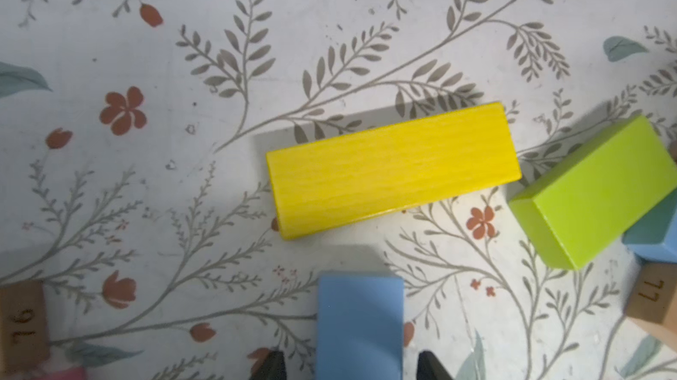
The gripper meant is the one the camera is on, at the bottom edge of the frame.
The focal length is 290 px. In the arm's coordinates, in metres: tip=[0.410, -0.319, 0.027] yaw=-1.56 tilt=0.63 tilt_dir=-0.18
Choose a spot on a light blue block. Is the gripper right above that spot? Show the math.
Light blue block: pixel (359, 368)
Going straight down, the gripper lands at: (349, 364)
Offset right in the picture ≈ 0.003 m
Offset up in the picture ≈ 0.000 m
Picture right, in the arm's axes = (cos(yaw), sin(yaw)) = (cos(-1.56), sin(-1.56)) = (0.011, -1.000)
Picture up, in the arm's axes = (-sin(yaw), cos(yaw)) = (1.000, 0.011)
Move = offset right * picture right + offset up * picture up = 0.003 * (0.011, -1.000) + 0.000 * (1.000, 0.011) = (0.000, -0.003) m
Target = tip + move = (0.410, -0.319) + (0.000, -0.003) = (0.410, -0.322) m
Length of the move = sqrt(0.000^2 + (-0.003)^2) = 0.003 m
Lined up (within 0.02 m)? 0.003 < 0.02, so yes
